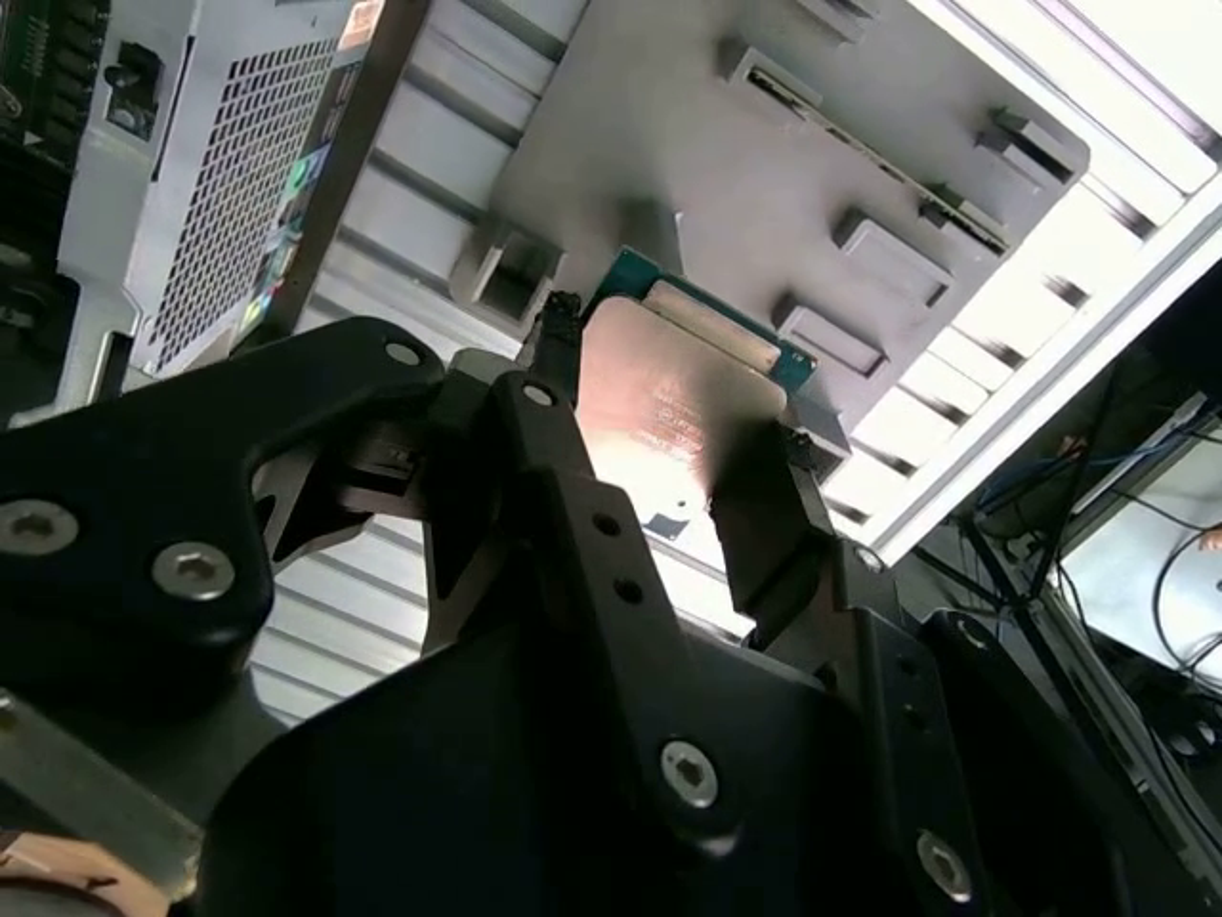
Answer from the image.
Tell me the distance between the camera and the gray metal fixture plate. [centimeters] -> 31.8 cm
